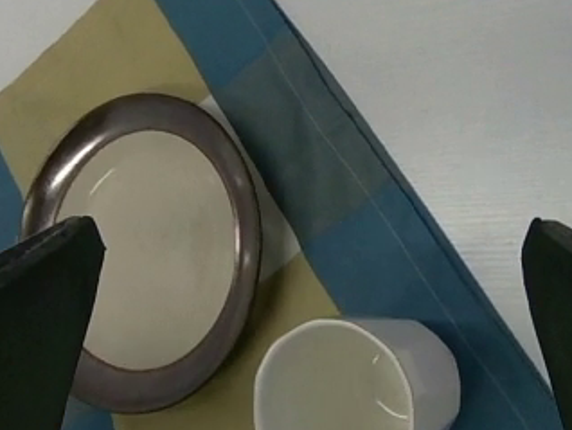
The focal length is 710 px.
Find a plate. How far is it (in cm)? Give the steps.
Position in the image: (146, 166)
Opposite edges: (104, 104), (195, 391)
Size in the image = sqrt((195 - 104)**2 + (391 - 104)**2) = 301 px
True size ~ 21.8 cm
Distance = focal length * true size / size in the image = 710 * 21.8 / 301 = 51.4 cm
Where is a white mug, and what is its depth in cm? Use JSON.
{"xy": [355, 394], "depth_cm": 40.0}
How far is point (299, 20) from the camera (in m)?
0.503
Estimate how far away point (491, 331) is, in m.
0.402
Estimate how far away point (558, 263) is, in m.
0.126
